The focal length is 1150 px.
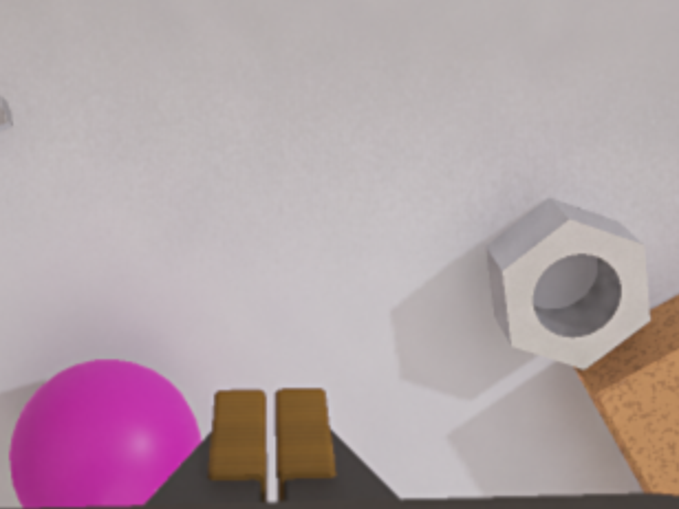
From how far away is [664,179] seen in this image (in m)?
0.27

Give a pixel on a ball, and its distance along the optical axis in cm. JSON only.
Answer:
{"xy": [100, 437], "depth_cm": 23.9}

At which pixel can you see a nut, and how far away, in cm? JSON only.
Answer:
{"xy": [578, 320], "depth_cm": 27.3}

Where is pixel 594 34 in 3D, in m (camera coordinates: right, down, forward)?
(0.057, -0.049, 0.259)

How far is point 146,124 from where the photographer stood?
25.6 centimetres

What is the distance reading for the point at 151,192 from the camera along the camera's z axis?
0.26 m

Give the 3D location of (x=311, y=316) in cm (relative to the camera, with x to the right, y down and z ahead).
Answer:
(-0.7, 1.5, 27.6)

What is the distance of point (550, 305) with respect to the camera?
0.28 metres

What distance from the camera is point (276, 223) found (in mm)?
267

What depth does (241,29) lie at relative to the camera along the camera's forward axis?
25.1 centimetres

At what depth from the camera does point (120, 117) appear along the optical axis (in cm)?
25.4

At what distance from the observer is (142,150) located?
0.26 metres
